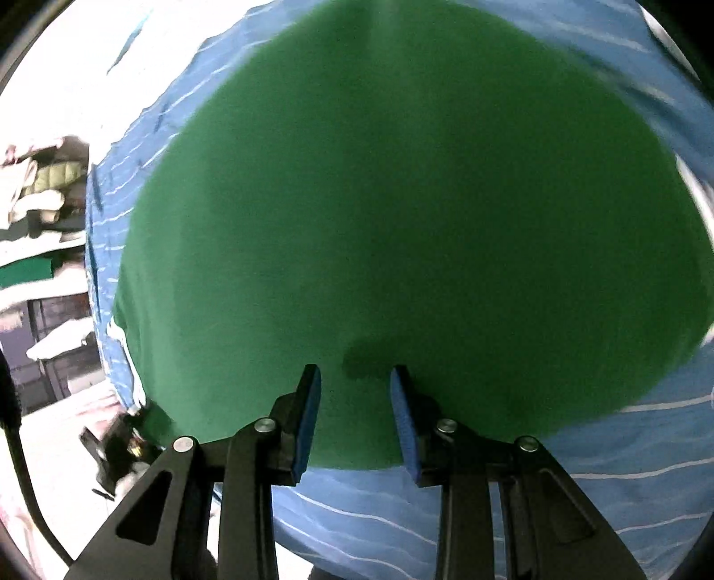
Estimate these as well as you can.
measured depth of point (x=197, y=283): 18.8cm.
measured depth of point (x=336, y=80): 11.5cm.
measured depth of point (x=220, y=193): 16.2cm.
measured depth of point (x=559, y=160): 8.1cm.
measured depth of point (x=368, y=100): 11.2cm.
